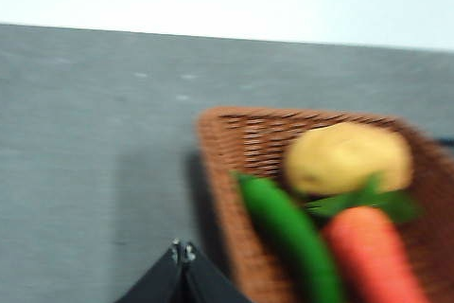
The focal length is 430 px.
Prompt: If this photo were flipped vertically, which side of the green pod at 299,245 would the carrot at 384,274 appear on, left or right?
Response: Right.

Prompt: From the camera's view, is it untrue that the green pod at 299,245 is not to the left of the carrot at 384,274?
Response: Yes.

